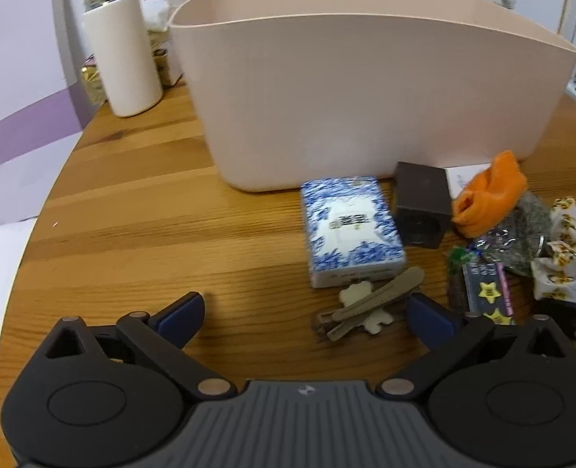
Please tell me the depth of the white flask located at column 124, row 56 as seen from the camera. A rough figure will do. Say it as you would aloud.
Twenty-five centimetres
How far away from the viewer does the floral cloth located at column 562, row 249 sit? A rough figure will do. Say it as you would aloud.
Twelve centimetres
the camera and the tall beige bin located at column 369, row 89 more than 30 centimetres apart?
No
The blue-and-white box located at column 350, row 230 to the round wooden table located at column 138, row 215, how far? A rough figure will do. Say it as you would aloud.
Fifteen centimetres
